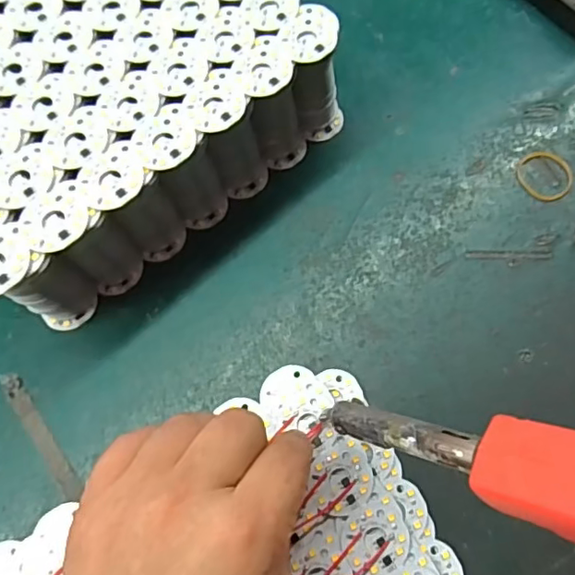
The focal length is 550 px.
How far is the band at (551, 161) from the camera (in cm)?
33.4
